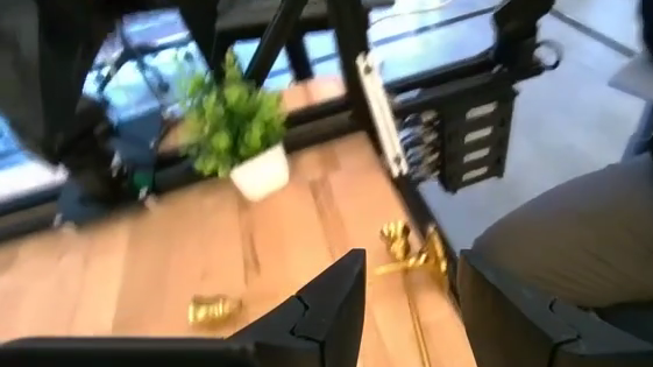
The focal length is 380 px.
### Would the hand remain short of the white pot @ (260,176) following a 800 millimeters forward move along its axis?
No

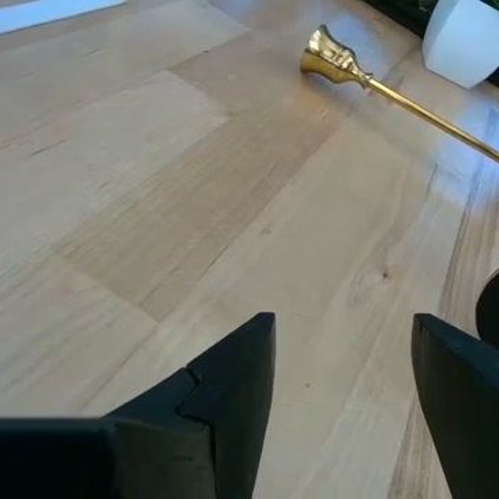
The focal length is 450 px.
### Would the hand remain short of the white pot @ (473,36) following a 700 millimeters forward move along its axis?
No

